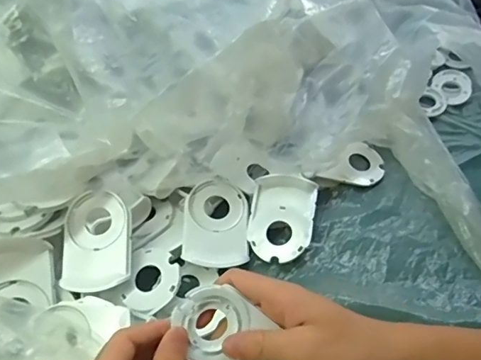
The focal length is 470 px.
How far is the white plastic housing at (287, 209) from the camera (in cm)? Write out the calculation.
Edges: (282, 174), (282, 263)
True span: about 7.9 cm
Apparent span = 263 - 174 = 89 px
Distance from the camera = focal length * true span / apparent span = 470 * 7.9 / 89 = 41.7 cm
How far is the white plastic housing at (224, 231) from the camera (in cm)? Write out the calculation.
Edges: (216, 180), (216, 268)
True span: about 7.9 cm
Apparent span = 268 - 180 = 88 px
Distance from the camera = focal length * true span / apparent span = 470 * 7.9 / 88 = 42.2 cm
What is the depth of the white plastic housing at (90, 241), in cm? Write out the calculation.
Edges: (96, 191), (96, 292)
True span: about 8.5 cm
Apparent span = 292 - 191 = 101 px
Distance from the camera = focal length * true span / apparent span = 470 * 8.5 / 101 = 39.6 cm
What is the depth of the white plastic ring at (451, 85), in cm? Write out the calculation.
Edges: (429, 86), (472, 86)
True span: about 4.9 cm
Apparent span = 472 - 429 = 43 px
Distance from the camera = focal length * true span / apparent span = 470 * 4.9 / 43 = 53.6 cm
